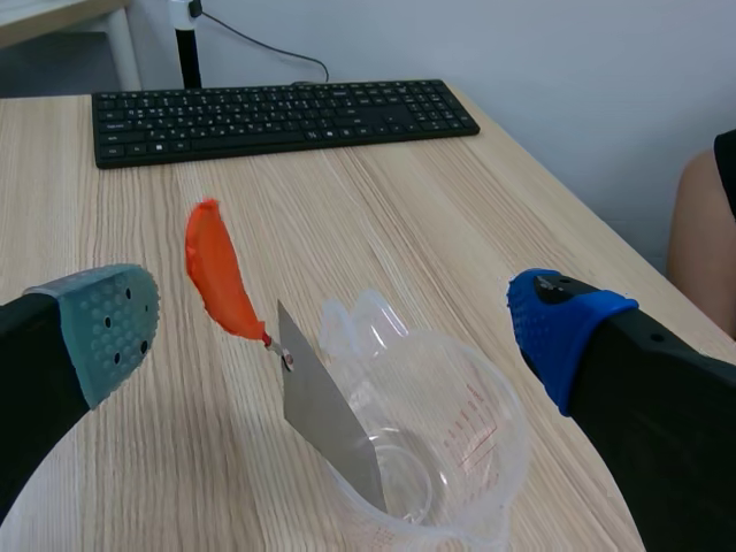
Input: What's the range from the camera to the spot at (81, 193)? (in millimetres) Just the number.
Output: 382
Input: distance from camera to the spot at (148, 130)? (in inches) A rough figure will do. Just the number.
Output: 17
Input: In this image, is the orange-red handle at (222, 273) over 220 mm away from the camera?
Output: no
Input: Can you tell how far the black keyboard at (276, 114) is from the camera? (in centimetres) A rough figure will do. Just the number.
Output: 49
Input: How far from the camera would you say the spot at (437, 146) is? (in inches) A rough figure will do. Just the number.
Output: 20
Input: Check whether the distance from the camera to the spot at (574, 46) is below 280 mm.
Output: no
